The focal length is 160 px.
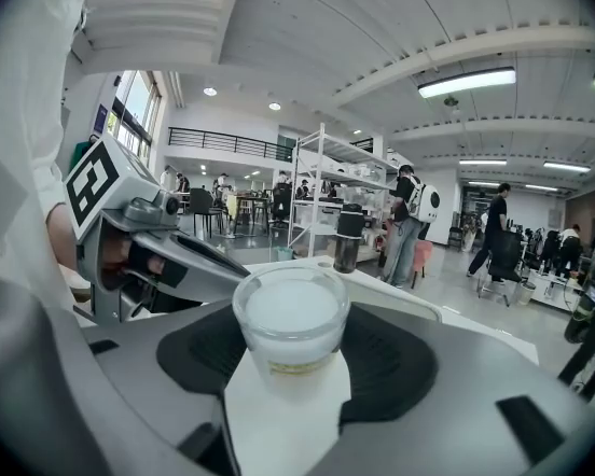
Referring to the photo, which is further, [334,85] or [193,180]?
[193,180]

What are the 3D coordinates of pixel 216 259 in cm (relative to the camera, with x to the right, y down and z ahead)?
(-8.3, 2.3, 15.7)

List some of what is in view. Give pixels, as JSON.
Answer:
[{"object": "cup", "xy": [289, 319]}]

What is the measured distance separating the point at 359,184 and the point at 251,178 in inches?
274.79

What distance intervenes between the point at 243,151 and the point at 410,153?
22.829 ft

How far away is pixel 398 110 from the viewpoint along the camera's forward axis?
2.264 m

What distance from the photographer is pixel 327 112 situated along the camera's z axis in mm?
2446

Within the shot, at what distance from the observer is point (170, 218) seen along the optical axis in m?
0.145

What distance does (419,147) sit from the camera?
3558 mm

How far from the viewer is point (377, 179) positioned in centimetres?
259.1

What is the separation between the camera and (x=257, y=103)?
589.4cm

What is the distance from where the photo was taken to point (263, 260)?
2.165 m

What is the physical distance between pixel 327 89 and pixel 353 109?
0.695m

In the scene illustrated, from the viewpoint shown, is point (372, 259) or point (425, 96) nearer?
point (425, 96)

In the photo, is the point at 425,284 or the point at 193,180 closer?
the point at 425,284

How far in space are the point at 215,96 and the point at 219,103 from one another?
1.845 feet

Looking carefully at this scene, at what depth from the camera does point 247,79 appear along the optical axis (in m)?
1.639

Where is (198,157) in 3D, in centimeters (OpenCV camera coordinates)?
(-453.0, -359.6, 622.3)
